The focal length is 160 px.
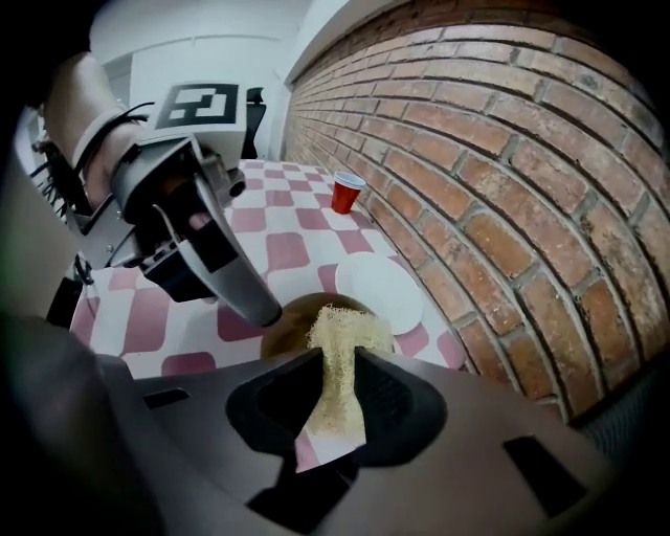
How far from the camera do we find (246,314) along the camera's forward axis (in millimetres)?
98

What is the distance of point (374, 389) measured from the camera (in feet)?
0.251

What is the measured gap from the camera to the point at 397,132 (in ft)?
0.963

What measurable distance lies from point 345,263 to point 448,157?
0.869ft

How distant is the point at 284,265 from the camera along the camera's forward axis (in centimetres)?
23.8

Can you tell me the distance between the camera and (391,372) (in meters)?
0.067

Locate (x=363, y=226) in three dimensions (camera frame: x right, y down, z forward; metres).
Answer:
(0.069, -0.107, 0.387)

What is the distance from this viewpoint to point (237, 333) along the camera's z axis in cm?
15.5

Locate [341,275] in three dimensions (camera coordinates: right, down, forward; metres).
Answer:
(0.009, 0.010, 0.245)

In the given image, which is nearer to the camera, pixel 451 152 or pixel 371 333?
pixel 371 333

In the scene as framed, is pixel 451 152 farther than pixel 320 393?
Yes

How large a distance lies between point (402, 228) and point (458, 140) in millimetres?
203

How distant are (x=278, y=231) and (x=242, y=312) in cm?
21.8

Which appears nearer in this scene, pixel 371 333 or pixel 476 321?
pixel 371 333

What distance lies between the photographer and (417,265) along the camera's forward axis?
11.99 inches

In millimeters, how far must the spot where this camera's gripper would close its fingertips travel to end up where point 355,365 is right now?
26

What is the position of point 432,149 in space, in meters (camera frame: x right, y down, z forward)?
(0.184, -0.229, 0.231)

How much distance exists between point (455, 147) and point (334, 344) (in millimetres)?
346

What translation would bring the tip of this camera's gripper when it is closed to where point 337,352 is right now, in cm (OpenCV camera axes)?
(0.8, 1.0, 0.6)

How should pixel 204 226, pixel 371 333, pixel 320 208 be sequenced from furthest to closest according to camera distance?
pixel 320 208
pixel 371 333
pixel 204 226

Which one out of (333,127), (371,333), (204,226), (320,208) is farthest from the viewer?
(333,127)

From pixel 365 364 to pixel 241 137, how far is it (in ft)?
0.564

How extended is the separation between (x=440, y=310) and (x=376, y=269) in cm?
14.6

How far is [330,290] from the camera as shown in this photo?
9.12 inches

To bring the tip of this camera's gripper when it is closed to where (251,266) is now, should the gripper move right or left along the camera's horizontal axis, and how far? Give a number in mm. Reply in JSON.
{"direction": "left", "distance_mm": 48}

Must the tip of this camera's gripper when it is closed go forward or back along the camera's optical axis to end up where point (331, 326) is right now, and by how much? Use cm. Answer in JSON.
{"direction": "forward", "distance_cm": 2.1}

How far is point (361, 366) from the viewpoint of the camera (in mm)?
93
